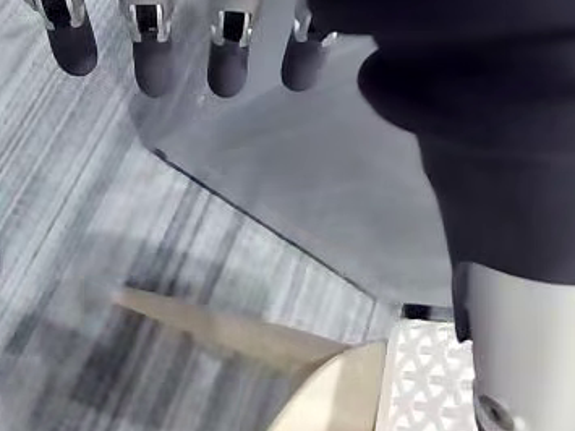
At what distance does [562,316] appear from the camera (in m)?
0.087

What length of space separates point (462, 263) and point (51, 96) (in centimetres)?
61.2

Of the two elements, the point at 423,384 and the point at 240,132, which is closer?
the point at 423,384

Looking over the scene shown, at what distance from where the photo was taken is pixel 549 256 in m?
0.079

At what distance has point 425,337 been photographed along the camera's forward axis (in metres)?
0.298

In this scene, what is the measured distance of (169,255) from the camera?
2.184 feet

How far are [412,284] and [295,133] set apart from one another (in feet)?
1.542

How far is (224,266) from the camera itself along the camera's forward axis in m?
0.713

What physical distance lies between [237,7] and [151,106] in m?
0.554

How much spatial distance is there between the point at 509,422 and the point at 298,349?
284mm

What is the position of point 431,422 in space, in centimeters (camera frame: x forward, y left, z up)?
(27.7, -7.4, -10.6)

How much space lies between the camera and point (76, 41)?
145mm

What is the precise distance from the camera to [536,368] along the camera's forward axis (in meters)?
0.098

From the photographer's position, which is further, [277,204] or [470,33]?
[277,204]

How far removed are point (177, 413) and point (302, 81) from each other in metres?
0.609

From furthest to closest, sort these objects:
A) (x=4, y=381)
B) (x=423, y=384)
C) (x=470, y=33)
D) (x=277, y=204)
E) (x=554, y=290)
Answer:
(x=277, y=204), (x=4, y=381), (x=423, y=384), (x=554, y=290), (x=470, y=33)

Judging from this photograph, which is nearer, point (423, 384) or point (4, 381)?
point (423, 384)

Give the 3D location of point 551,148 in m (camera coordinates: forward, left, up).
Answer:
(0.064, -0.033, 0.009)

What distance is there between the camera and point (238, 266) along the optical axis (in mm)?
725

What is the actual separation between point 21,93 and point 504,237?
0.623 metres

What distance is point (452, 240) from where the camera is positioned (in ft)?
0.298

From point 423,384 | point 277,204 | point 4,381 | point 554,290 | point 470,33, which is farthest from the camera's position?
point 277,204

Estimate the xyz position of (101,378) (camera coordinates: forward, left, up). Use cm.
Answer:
(61.2, 22.9, -19.7)
